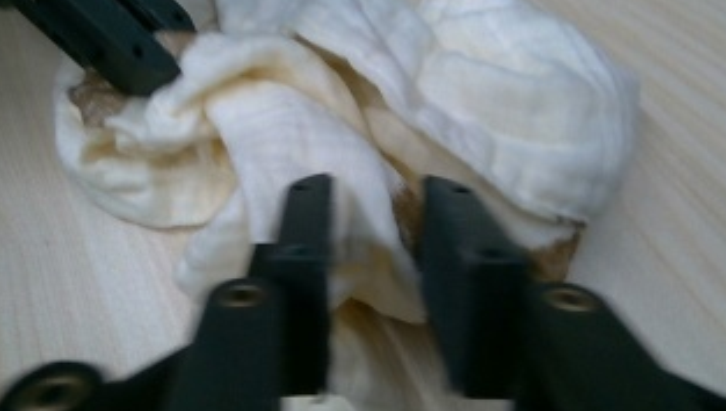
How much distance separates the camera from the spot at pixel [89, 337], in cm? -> About 14.9 centimetres.
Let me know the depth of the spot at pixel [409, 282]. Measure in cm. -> 9.9 centimetres or so.
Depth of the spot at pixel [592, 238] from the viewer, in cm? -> It's roughly 15.0 centimetres from the lens.
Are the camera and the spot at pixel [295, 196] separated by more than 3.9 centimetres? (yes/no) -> Yes.
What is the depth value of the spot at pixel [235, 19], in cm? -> It's about 15.0 centimetres away.
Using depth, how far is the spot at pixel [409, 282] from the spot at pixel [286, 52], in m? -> approx 0.060 metres
